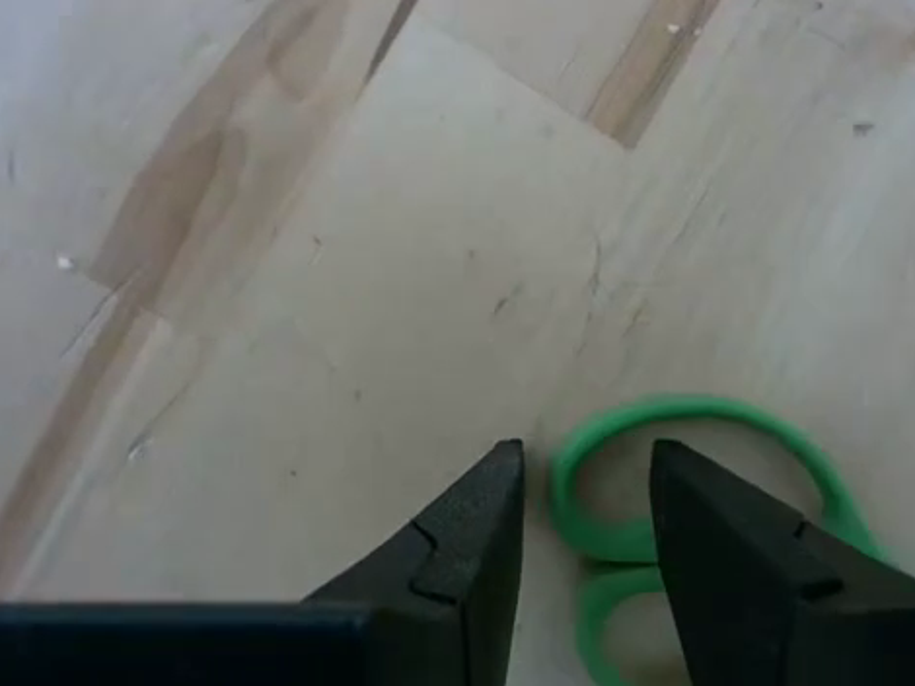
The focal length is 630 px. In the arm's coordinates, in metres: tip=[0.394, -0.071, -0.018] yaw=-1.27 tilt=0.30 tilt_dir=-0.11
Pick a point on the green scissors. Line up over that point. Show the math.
Green scissors: pixel (618, 544)
Where the gripper would land: (589, 467)
Error right in the image ≈ 0.004 m
Error up in the image ≈ -0.014 m
Image right, in the arm's axes = (cos(yaw), sin(yaw)) = (cos(-1.27), sin(-1.27)) = (0.296, -0.955)
Image up, in the arm's axes = (-sin(yaw), cos(yaw)) = (0.955, 0.296)
Move = error right · image right + error up · image up = 0.004 · (0.296, -0.955) + (-0.014) · (0.955, 0.296) = (-0.012, -0.008) m
New position = tip + move = (0.394, -0.071) + (-0.012, -0.008) = (0.382, -0.079) m
Length of the move = √((-0.012)² + (-0.008)²) = 0.014 m
Already lined up (within 0.02 m)? 0.014 < 0.02, so yes
